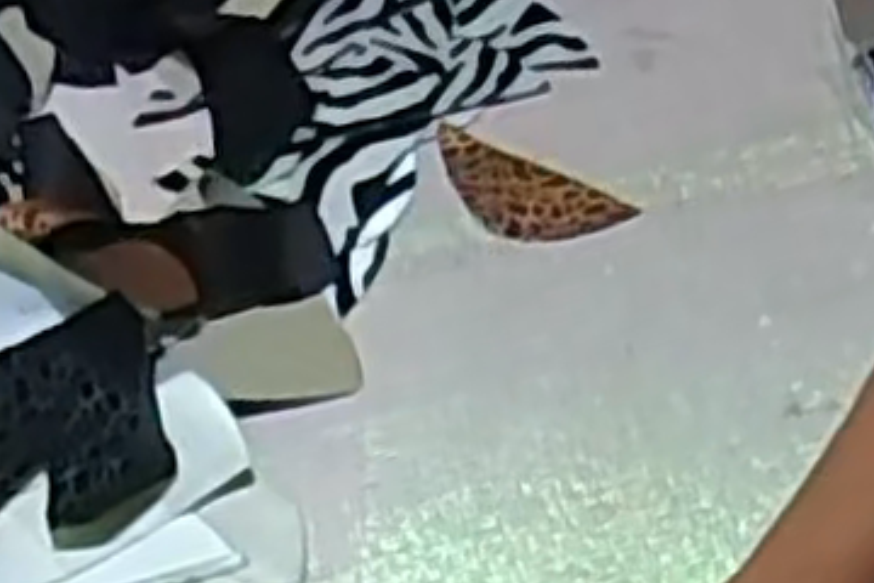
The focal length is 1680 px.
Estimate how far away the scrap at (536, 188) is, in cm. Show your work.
Edge pixels: (440, 129), (636, 216)
Physical size ≈ 9.7 cm
Apparent size = √((636 − 440)² + (216 − 129)²) = 214 px
Depth = focal length × physical size / apparent size = 1680 × 9.7 / 214 = 76.1 cm
